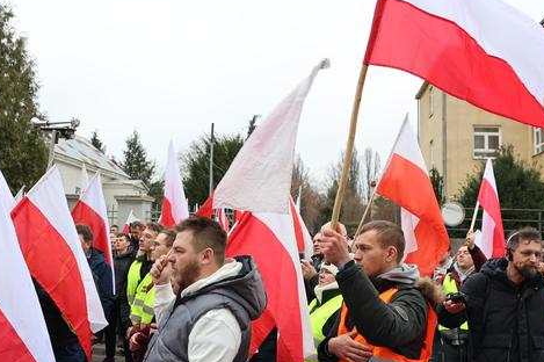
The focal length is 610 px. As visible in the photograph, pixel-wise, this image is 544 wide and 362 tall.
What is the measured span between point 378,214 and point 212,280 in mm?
31699

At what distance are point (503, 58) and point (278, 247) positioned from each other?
1846 millimetres

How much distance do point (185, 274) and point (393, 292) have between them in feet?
3.33

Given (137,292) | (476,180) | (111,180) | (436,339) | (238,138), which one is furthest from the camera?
(111,180)

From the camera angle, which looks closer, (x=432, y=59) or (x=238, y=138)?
(x=432, y=59)

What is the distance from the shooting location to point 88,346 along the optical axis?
14.2ft

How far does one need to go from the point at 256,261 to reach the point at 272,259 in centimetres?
11

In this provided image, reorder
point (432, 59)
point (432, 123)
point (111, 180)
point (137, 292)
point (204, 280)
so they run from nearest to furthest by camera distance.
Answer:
point (204, 280) < point (432, 59) < point (137, 292) < point (432, 123) < point (111, 180)

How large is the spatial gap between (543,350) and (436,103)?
29488 millimetres

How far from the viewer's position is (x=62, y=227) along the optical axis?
4.64 metres

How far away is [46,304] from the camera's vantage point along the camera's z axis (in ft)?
15.2

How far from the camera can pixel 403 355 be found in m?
2.88

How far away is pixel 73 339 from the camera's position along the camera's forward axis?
4863 mm

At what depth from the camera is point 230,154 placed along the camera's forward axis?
3797cm

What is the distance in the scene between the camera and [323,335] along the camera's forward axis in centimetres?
434

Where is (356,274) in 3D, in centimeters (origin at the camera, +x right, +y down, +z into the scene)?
(37, 40, 265)

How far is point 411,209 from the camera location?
530 cm

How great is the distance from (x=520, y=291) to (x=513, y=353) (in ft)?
1.34

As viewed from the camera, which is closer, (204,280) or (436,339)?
(204,280)

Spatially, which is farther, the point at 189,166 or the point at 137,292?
the point at 189,166

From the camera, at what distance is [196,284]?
8.70ft

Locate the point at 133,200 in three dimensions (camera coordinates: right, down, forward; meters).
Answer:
(-4.72, 0.66, 21.04)

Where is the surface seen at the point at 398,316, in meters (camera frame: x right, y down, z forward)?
(0.57, 0.61, 2.77)
